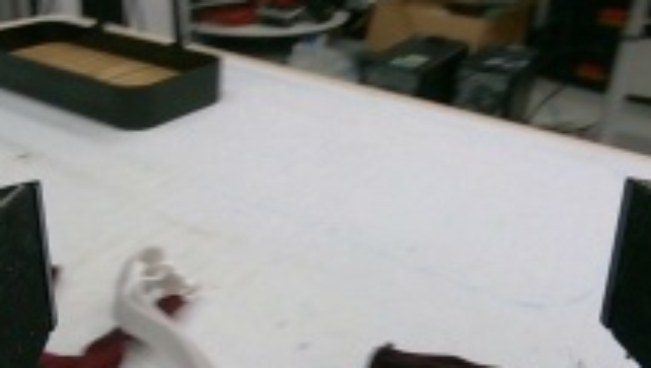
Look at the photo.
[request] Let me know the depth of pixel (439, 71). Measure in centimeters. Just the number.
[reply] 174.6
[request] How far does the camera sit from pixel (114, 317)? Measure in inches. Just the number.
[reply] 9.1
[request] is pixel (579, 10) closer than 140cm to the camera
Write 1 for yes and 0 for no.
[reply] 0
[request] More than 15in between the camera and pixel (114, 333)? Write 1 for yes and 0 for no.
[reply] 0
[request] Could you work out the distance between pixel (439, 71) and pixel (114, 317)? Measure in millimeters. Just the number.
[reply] 1594
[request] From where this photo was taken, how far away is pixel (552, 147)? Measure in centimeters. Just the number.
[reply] 43.8
